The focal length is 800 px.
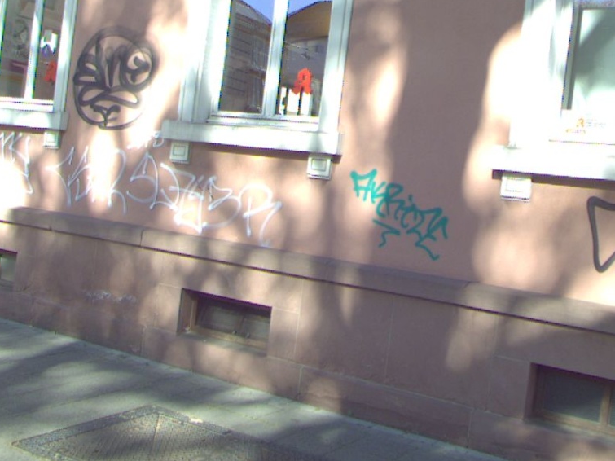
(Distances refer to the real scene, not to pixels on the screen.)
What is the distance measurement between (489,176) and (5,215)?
408cm

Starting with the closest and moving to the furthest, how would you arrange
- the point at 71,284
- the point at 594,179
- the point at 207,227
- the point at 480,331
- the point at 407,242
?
the point at 594,179
the point at 480,331
the point at 407,242
the point at 207,227
the point at 71,284

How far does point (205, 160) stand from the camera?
5679mm

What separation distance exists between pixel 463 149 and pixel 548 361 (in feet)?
4.14

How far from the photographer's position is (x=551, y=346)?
4279 millimetres

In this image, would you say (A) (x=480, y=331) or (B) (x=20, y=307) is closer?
(A) (x=480, y=331)

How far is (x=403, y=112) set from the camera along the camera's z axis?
192 inches

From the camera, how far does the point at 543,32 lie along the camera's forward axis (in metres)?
4.44

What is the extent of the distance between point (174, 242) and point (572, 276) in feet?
9.01

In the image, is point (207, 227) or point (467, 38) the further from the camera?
point (207, 227)

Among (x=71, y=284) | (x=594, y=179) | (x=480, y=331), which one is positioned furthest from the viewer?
(x=71, y=284)

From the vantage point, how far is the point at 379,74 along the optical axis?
16.3 feet

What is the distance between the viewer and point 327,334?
501 cm

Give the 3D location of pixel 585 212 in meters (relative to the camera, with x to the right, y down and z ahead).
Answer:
(1.50, -0.09, 4.27)

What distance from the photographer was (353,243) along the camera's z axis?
16.5 ft

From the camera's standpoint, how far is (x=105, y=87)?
6160 mm

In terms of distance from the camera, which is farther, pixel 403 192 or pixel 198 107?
pixel 198 107

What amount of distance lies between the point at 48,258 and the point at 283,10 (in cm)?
264

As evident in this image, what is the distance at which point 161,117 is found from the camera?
19.4ft

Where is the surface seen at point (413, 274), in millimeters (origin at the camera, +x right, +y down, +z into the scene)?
(639, 251, 4810)

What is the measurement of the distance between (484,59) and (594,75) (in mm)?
801

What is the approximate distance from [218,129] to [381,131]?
4.02ft

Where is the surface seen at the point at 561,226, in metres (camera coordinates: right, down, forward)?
(1.39, -0.02, 4.33)
